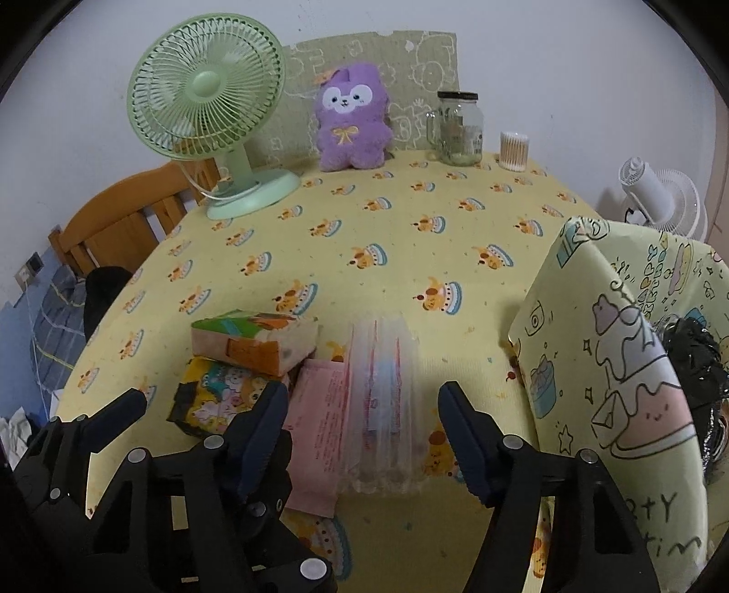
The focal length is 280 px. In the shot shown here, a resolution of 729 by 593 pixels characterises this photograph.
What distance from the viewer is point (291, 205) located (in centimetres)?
37.8

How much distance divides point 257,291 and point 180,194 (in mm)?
581

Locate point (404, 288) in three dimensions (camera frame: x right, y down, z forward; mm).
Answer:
(34, -21, 225)

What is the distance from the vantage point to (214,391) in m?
0.146

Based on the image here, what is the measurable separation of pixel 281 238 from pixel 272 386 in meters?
0.243

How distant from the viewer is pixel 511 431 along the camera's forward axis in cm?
13.3

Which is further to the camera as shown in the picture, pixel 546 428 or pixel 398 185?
pixel 398 185

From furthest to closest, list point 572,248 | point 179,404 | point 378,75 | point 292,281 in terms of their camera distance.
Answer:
point 378,75
point 292,281
point 179,404
point 572,248

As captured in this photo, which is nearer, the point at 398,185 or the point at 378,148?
the point at 398,185

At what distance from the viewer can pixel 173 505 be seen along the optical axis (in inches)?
4.56

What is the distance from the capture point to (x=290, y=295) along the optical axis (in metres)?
0.235

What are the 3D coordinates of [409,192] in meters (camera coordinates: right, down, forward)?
(0.065, -0.167, 0.357)

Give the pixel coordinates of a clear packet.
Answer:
(382, 401)

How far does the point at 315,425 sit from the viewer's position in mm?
143

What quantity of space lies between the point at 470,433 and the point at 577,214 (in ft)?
1.271

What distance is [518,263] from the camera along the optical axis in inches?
9.05

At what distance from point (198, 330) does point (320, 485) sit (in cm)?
11.6

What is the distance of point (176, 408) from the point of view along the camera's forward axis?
13.9 centimetres
